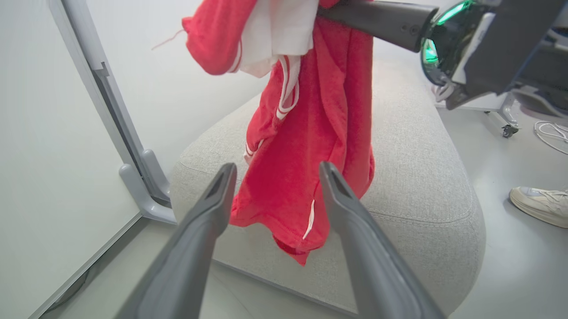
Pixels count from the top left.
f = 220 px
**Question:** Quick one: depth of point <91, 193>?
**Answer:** 51.9 cm

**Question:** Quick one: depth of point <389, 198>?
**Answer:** 29.2 cm

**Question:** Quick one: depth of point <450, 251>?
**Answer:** 26.0 cm

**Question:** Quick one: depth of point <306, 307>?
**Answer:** 48.7 cm

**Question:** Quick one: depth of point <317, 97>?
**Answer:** 18.7 cm

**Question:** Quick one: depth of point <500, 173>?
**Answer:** 81.1 cm

